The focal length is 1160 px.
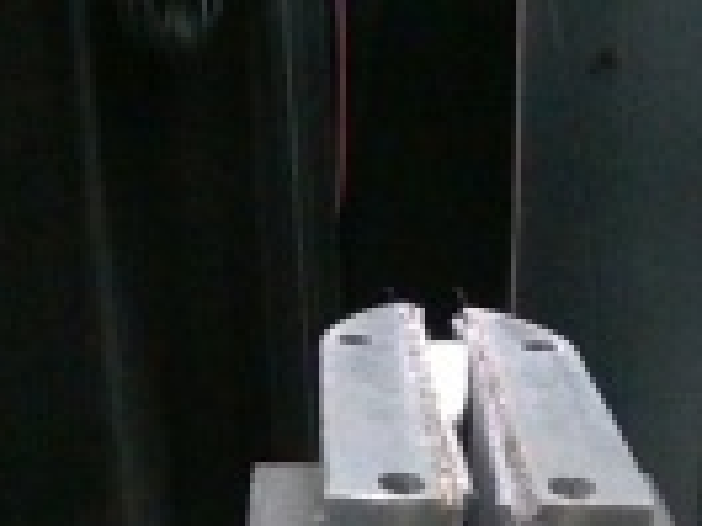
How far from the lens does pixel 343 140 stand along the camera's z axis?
5.059ft

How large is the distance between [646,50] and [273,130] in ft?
1.596

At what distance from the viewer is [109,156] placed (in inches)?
55.44

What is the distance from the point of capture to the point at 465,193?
1.444 metres

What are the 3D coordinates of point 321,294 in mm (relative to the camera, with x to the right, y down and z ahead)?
(-40, 45, 1549)

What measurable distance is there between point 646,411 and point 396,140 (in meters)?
0.503

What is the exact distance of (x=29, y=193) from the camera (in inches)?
52.16

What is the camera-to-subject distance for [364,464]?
0.082m

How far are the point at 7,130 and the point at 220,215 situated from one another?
1.105 ft

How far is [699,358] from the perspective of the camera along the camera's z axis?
59.56 inches

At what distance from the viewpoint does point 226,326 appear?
5.139 ft

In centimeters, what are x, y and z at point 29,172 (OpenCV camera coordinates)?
(-36.7, -10.2, 132.3)

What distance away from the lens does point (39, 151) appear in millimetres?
1334

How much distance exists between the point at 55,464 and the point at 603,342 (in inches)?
29.41

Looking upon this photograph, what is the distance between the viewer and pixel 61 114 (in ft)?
4.429

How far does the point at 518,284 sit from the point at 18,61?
658 millimetres

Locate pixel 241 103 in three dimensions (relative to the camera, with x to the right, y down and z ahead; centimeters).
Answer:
(-14.4, -20.9, 154.2)
